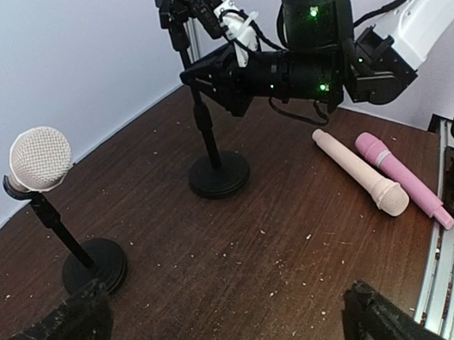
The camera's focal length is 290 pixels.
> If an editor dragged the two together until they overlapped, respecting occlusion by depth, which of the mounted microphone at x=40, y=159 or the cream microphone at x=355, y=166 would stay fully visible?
The mounted microphone.
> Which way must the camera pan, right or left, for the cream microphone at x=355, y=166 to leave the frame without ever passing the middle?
Left.
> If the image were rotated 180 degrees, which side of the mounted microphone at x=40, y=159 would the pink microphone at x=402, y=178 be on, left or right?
Left.
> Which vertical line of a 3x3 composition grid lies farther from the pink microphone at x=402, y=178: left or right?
Left.
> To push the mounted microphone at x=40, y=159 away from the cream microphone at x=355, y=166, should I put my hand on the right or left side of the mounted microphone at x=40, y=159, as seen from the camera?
Right.
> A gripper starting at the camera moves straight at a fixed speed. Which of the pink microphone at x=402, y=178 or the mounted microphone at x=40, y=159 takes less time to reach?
The mounted microphone.
